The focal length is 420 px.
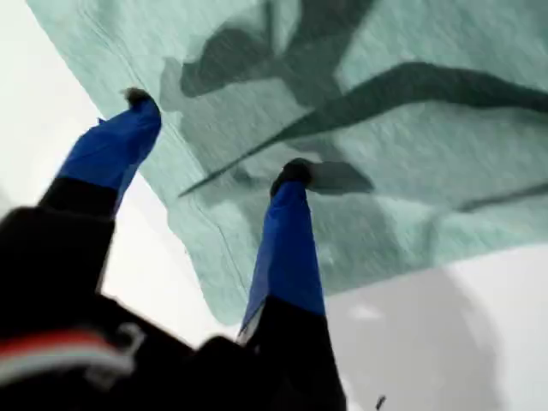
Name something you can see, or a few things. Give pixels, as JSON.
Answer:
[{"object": "cloth", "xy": [428, 129]}]

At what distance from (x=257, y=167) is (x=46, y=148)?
11.4 centimetres

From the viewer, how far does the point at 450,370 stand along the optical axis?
17.3 cm

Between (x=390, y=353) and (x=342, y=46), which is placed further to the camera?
(x=390, y=353)

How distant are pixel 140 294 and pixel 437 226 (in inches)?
6.63

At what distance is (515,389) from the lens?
0.17 m

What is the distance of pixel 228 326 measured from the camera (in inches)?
8.75

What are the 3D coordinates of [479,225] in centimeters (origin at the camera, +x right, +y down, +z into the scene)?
(6.7, 0.6, 13.7)

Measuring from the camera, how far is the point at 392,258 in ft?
0.50

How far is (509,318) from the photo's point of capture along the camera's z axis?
14.9cm

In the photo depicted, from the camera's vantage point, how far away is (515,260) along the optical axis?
13.6cm

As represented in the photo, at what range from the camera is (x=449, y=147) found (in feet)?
0.40

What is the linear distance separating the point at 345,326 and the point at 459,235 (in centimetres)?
6.7

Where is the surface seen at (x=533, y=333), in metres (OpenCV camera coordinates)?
(0.092, 0.045, 0.148)

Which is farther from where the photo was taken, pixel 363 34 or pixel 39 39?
pixel 39 39

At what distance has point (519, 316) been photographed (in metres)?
0.15

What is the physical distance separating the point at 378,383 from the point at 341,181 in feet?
0.35
